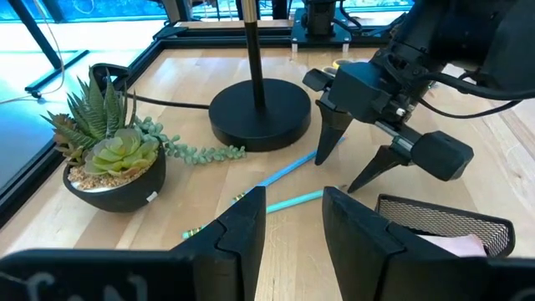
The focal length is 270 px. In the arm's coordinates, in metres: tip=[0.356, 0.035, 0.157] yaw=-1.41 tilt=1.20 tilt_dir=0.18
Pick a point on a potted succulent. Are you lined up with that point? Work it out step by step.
Potted succulent: pixel (109, 159)
Spot straight below the gripper: below the image
Gap right in the image ≈ -0.175 m
Gap up in the image ≈ 0.128 m
Image right, in the arm's axes = (cos(yaw), sin(yaw)) = (cos(-1.41), sin(-1.41)) = (0.160, -0.987)
Image up, in the arm's axes = (-sin(yaw), cos(yaw)) = (0.987, 0.160)
Move = gap right * image right + gap up * image up = -0.175 * (0.160, -0.987) + 0.128 * (0.987, 0.160) = (0.098, 0.193) m
Goal = tip + move = (0.356, 0.035) + (0.098, 0.193) = (0.454, 0.228) m
Distance to move = sqrt(0.098^2 + 0.193^2) = 0.216 m
Lined up (within 0.02 m)? 0.216 >= 0.02, so no
